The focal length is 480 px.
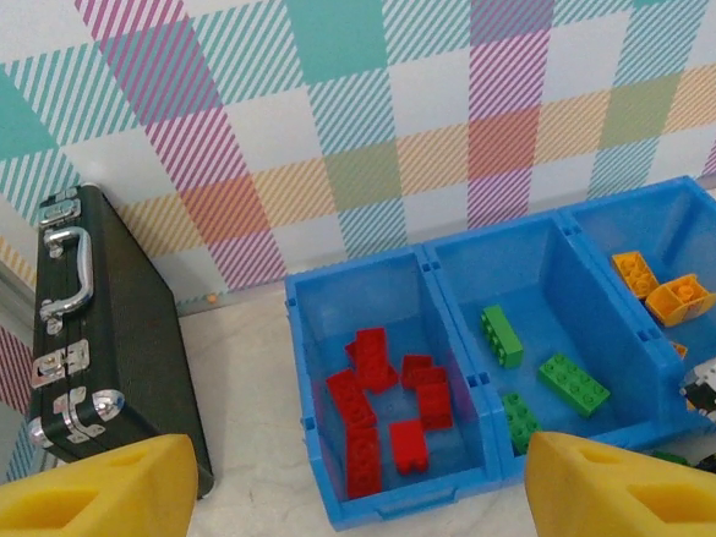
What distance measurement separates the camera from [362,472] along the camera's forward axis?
0.46 meters

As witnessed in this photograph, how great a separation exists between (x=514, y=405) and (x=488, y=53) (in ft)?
1.21

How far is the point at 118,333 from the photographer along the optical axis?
1.266ft

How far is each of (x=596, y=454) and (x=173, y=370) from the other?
0.48 metres

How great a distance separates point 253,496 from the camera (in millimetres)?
478

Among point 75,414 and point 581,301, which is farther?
point 581,301

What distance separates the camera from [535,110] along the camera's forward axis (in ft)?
1.88

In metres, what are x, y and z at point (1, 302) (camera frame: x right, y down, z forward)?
(-0.443, 0.043, 0.588)

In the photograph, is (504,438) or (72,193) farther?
(72,193)

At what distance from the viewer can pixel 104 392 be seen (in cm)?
33.0

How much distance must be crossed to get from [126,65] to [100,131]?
8.0 cm

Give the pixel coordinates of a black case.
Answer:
(105, 325)

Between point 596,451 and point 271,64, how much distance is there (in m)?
0.48

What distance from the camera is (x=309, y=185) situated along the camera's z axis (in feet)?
1.93

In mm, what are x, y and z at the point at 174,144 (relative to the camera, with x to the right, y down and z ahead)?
(-199, -134, 519)

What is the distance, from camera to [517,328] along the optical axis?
558mm

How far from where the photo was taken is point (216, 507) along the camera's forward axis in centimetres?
47.6

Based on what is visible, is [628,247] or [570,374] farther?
[628,247]
